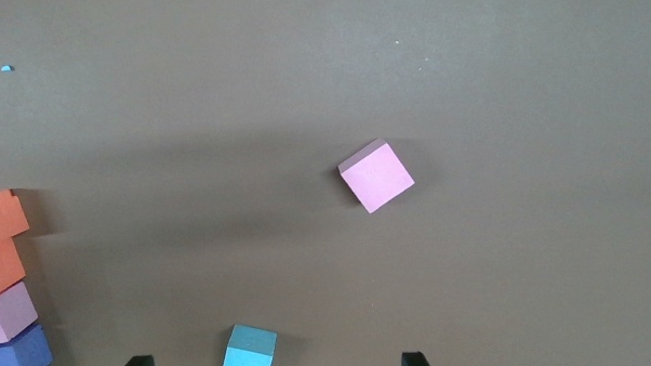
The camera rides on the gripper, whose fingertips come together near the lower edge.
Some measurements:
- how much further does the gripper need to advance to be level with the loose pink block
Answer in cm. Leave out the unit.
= 32.2
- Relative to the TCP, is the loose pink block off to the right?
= Yes.
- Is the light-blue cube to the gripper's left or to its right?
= left
